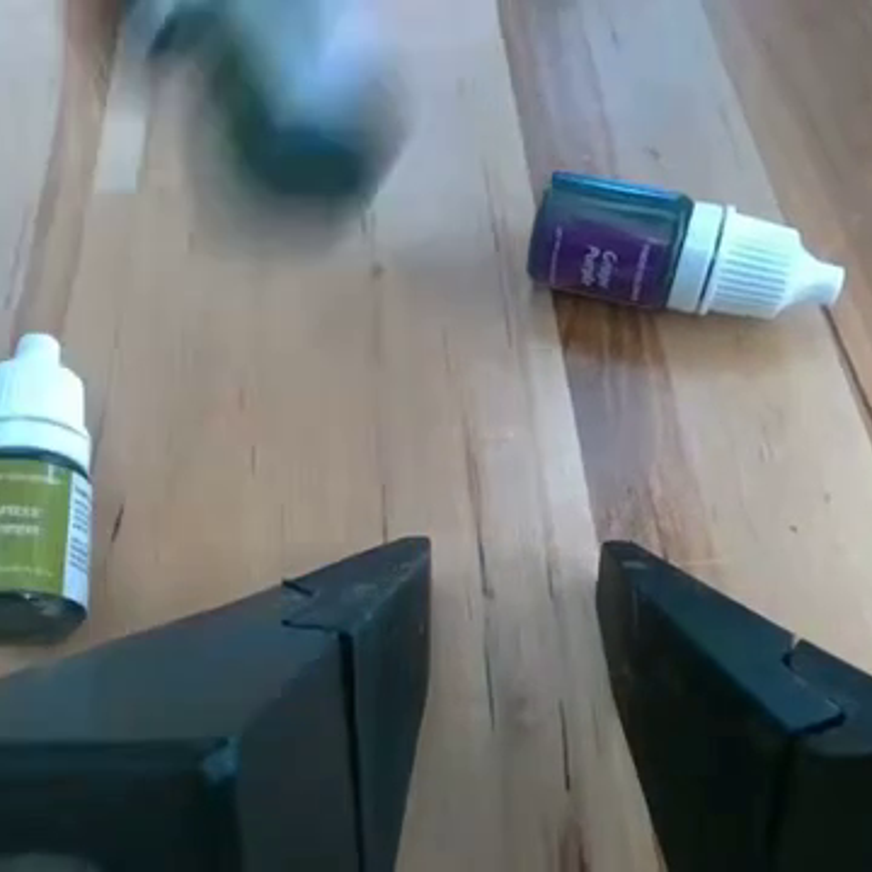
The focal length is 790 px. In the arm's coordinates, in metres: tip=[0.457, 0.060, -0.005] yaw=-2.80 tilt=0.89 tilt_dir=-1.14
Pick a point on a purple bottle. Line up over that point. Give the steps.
Purple bottle: pixel (655, 248)
Where the gripper would land: (527, 591)
Error right in the image ≈ 0.023 m
Error up in the image ≈ 0.051 m
Image right, in the arm's axes = (cos(yaw), sin(yaw)) = (cos(-2.80), sin(-2.80)) = (-0.942, -0.335)
Image up, in the arm's axes = (-sin(yaw), cos(yaw)) = (0.335, -0.942)
Move = error right × image right + error up × image up = 0.023 × (-0.942, -0.335) + 0.051 × (0.335, -0.942) = (-0.005, -0.056) m
Target = tip + move = (0.457, 0.060) + (-0.005, -0.056) = (0.452, 0.004) m
Distance to move = √((-0.005)² + (-0.056)²) = 0.056 m
Already lined up (within 0.02 m)? 0.056 ≥ 0.02, so no
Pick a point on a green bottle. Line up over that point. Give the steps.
Green bottle: pixel (20, 514)
Where the gripper would land: (527, 591)
Error right in the image ≈ -0.071 m
Error up in the image ≈ 0.007 m
Image right, in the arm's axes = (cos(yaw), sin(yaw)) = (cos(-2.80), sin(-2.80)) = (-0.942, -0.335)
Image up, in the arm's axes = (-sin(yaw), cos(yaw)) = (0.335, -0.942)
Move = error right × image right + error up × image up = -0.071 × (-0.942, -0.335) + 0.007 × (0.335, -0.942) = (0.069, 0.017) m
Target = tip + move = (0.457, 0.060) + (0.069, 0.017) = (0.526, 0.077) m
Distance to move = √(0.069² + 0.017²) = 0.071 m
Already lined up (within 0.02 m)? 0.071 ≥ 0.02, so no
